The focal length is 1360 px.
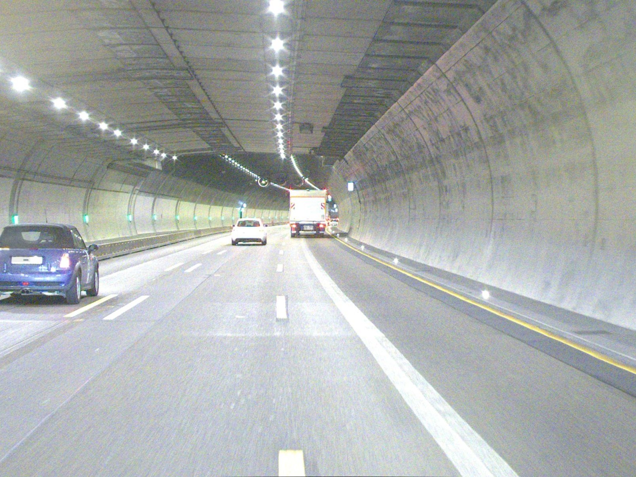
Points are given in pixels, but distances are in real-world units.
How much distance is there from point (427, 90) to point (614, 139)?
16136mm

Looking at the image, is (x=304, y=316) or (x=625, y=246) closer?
(x=625, y=246)

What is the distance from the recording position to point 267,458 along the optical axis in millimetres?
8526

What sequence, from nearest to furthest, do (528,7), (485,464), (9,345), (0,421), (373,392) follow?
(485,464) → (0,421) → (373,392) → (9,345) → (528,7)

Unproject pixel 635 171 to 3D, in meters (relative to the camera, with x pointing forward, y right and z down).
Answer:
(18.73, 4.37, -0.91)

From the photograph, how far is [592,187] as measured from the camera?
21429mm

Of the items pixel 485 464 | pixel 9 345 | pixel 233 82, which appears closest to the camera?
pixel 485 464

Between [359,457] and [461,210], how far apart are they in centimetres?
2979

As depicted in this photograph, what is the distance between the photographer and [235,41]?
29.0 metres

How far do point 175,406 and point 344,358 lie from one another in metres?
4.01

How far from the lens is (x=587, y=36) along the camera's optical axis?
19.0m

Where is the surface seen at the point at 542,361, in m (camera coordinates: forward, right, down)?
(14.32, 2.37, 1.29)

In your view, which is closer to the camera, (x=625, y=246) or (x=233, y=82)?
(x=625, y=246)

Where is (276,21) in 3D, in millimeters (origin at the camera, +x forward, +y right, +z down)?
(25973, -786, -4108)

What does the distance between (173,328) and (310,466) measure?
1009cm

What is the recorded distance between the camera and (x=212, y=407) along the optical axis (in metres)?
10.8

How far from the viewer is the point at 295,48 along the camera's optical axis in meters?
30.0

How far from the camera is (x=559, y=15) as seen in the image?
1951cm

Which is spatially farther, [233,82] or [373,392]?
[233,82]

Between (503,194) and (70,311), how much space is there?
12232 millimetres

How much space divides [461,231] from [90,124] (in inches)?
756

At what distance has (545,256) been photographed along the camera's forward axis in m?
24.7

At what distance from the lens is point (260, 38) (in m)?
28.6
